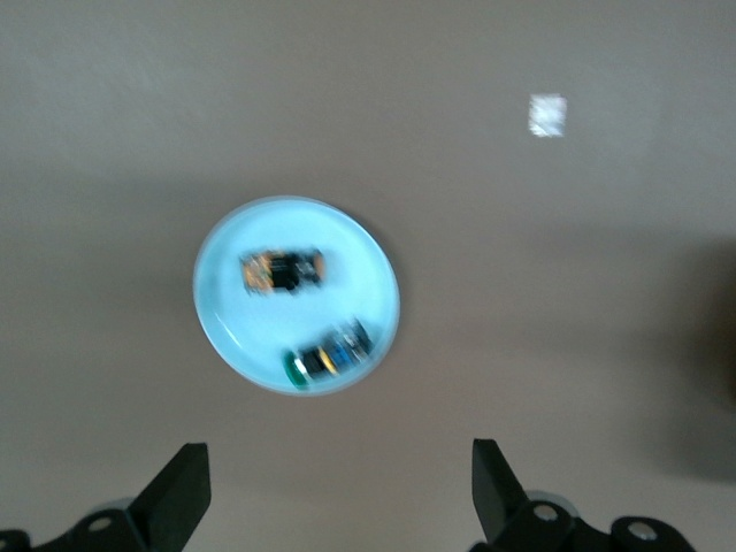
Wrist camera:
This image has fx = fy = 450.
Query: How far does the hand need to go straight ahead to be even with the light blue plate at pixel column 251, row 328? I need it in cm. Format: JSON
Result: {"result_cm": 26.4}
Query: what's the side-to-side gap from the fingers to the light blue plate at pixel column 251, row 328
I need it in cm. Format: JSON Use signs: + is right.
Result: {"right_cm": -10.6}
